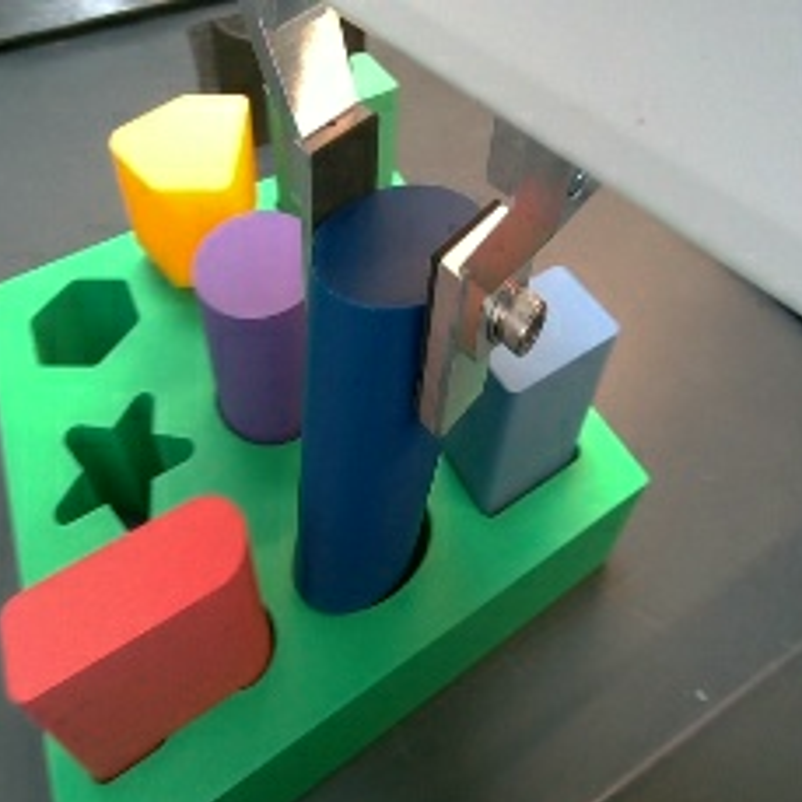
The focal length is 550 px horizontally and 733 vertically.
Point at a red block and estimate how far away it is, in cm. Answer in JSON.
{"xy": [134, 639], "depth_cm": 13.8}
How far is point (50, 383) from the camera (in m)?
0.25
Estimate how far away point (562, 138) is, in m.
0.07
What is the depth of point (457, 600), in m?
0.20
